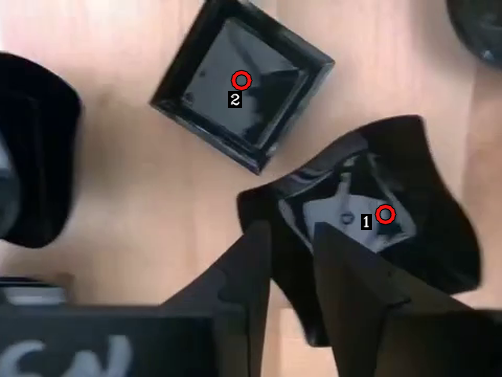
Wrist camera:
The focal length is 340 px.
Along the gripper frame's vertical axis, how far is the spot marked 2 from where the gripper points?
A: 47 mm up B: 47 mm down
A: 47 mm up
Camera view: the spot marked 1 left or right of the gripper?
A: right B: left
A: right
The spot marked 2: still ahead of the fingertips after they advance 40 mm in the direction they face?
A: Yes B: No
A: Yes
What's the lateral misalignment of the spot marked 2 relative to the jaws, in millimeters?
19 mm to the left
